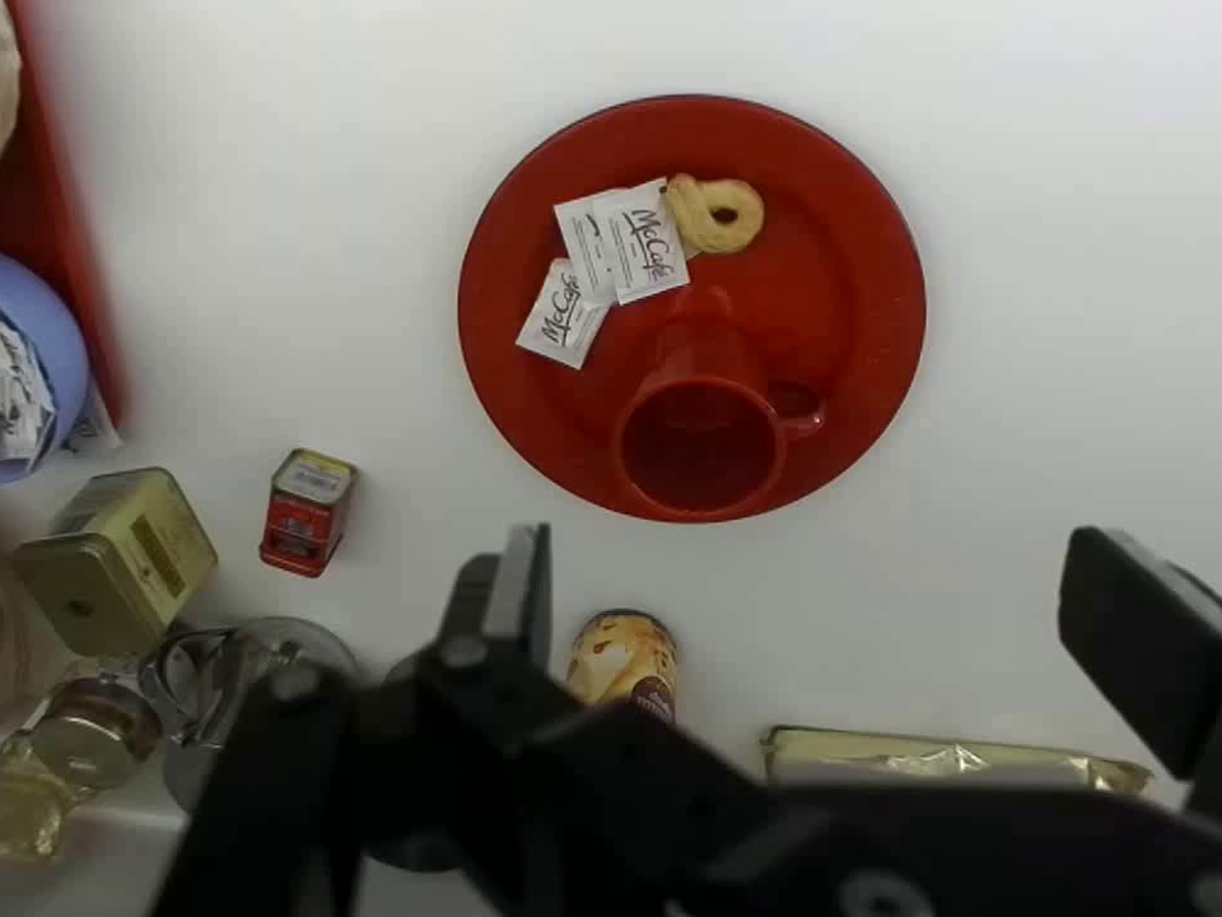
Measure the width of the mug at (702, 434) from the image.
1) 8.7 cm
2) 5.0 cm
1)
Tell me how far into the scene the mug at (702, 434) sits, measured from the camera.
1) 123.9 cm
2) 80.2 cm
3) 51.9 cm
3)
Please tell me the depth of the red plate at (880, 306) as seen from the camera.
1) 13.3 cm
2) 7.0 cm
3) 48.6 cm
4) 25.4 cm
3)
